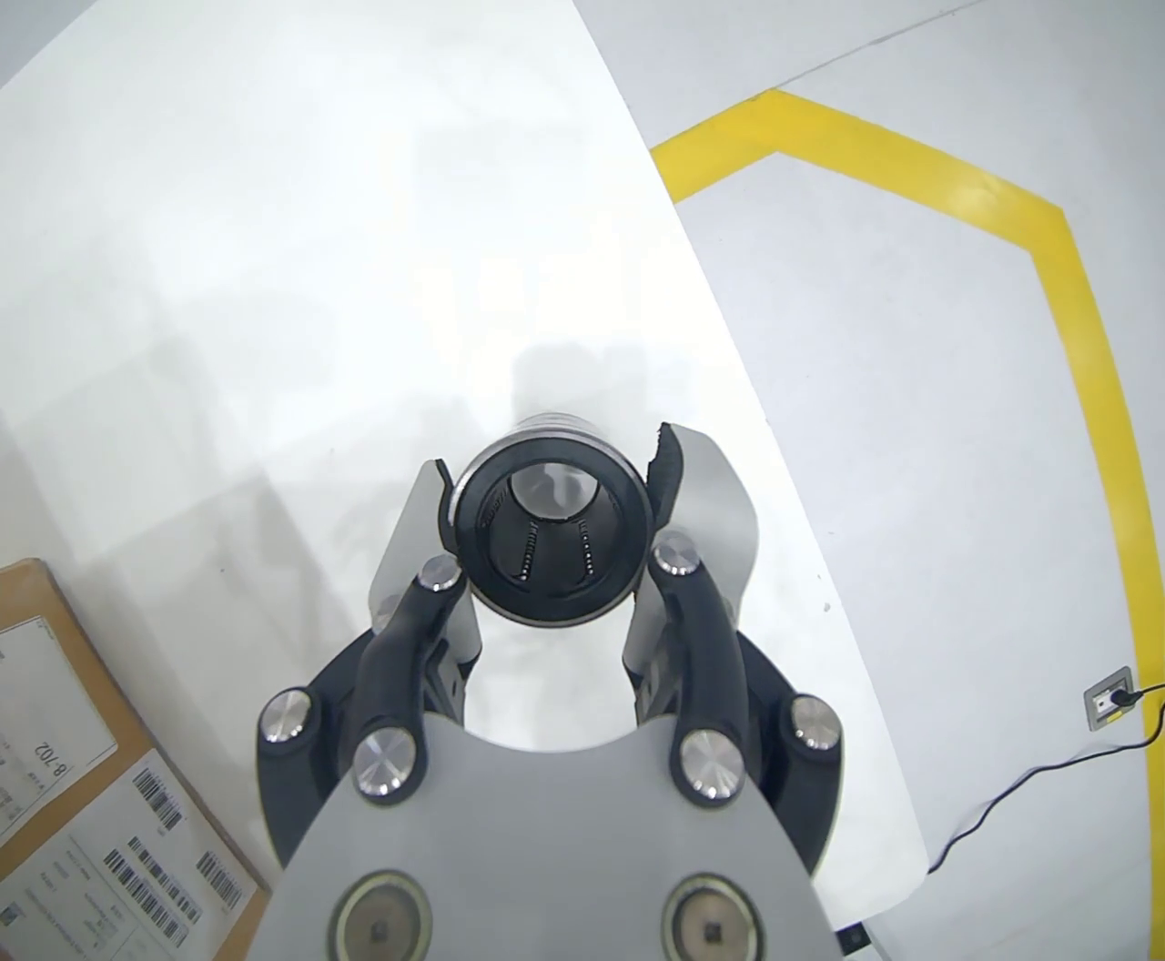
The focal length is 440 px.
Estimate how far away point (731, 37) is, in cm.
66.5
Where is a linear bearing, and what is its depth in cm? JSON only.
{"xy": [551, 547], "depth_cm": 12.2}
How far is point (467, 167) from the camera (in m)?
0.16
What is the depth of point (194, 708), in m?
0.20
